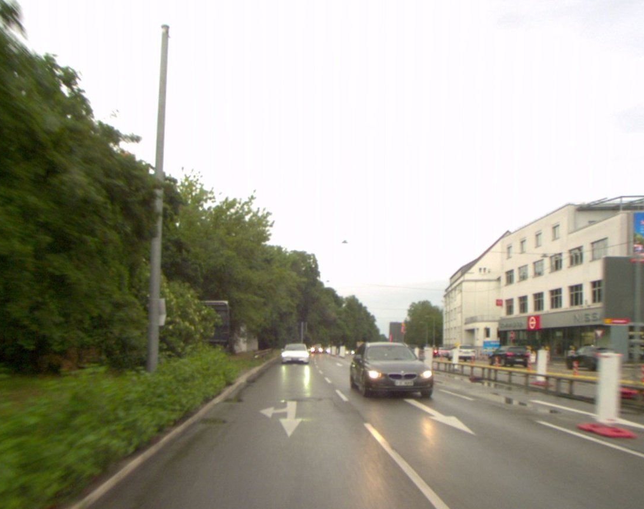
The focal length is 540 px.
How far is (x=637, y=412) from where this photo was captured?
1104 cm

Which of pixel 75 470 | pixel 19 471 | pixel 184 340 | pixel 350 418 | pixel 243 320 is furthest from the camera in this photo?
pixel 243 320

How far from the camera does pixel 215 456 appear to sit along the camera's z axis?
7.20 metres

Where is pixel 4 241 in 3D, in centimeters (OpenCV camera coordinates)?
(-527, -19, 866)

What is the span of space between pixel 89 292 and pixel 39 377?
244 inches

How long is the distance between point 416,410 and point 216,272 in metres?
22.9

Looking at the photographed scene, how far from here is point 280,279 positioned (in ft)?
125

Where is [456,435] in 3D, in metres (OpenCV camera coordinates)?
(2.27, 3.13, 8.99)

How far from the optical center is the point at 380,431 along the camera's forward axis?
9426 millimetres

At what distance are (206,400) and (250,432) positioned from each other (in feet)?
9.11

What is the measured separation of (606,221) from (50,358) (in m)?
52.1

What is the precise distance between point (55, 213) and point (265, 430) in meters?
5.47

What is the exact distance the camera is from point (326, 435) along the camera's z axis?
29.6ft

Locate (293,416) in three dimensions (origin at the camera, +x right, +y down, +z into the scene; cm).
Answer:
(-66, 348, 1104)

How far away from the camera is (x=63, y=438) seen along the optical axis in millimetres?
5321

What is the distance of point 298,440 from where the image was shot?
8.50m

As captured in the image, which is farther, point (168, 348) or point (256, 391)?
point (168, 348)

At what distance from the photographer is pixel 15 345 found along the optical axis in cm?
1366

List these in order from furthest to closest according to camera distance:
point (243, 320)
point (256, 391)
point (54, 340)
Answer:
1. point (243, 320)
2. point (256, 391)
3. point (54, 340)

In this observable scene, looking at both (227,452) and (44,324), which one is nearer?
(227,452)

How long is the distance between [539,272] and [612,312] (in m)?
68.6

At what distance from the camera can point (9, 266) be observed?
888 centimetres
